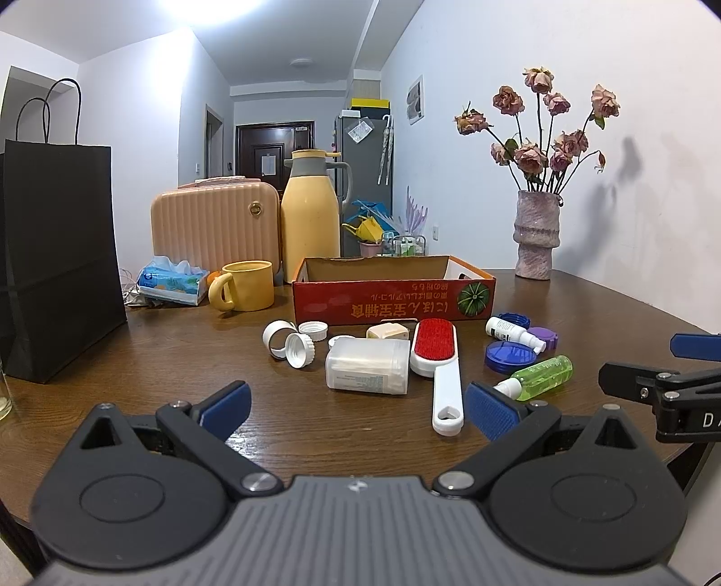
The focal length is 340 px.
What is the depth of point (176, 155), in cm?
238.4
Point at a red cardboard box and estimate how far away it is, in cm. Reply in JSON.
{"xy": [336, 291], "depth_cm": 49.7}
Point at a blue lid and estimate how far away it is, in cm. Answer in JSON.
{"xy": [504, 357], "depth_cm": 37.1}
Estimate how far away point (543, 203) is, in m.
0.75
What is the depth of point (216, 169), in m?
3.79
